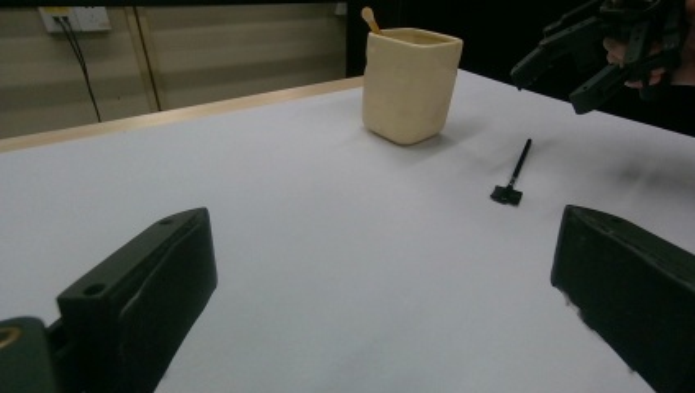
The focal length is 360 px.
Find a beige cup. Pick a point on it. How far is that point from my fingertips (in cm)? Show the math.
Where the fingertips would meet: at (378, 220), depth ≈ 11.4 cm
Beige cup: at (413, 54), depth ≈ 34.5 cm
Ahead = object depth - fingertip depth = 34.5 - 11.4 = 23.1 cm
Right of the fingertips ≈ 5.4 cm
Down from the fingertips ≈ -14.6 cm
Distance = √(ahead² + right² + down²) = √(23.1² + 5.4² + (-14.6)²) = 27.9 cm
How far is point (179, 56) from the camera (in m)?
1.364
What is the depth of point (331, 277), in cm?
23.6
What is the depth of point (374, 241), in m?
0.269
